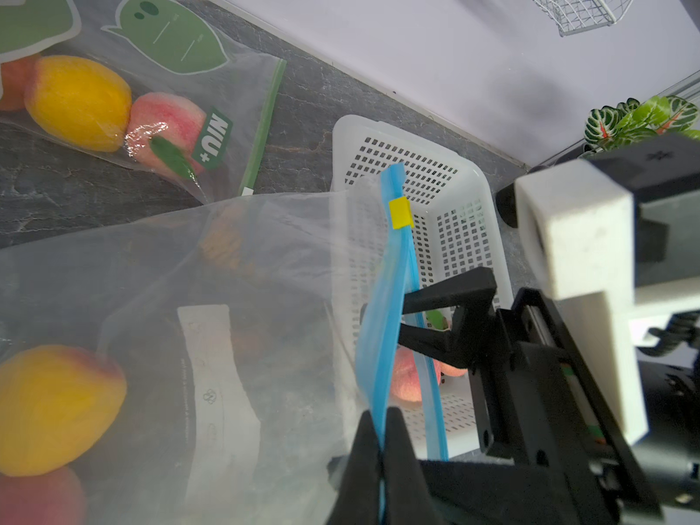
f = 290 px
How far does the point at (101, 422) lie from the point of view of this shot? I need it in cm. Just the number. 25.3
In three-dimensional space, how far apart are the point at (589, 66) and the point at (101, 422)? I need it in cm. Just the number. 85.7
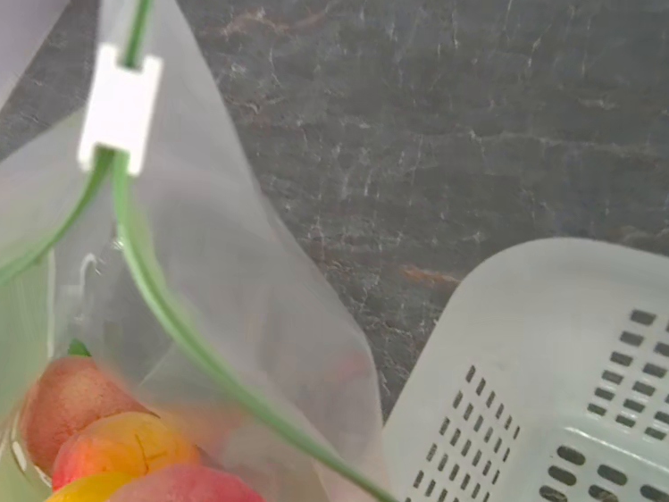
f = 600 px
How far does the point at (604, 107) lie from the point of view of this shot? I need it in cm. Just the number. 37.8
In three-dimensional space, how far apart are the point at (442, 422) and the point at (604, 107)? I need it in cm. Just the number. 21.7
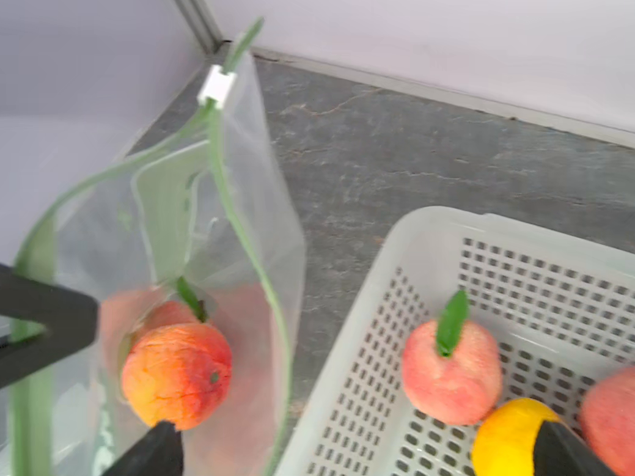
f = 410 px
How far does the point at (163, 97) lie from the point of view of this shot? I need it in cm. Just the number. 68.8
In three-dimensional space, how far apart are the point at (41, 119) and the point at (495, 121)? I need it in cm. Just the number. 58.1
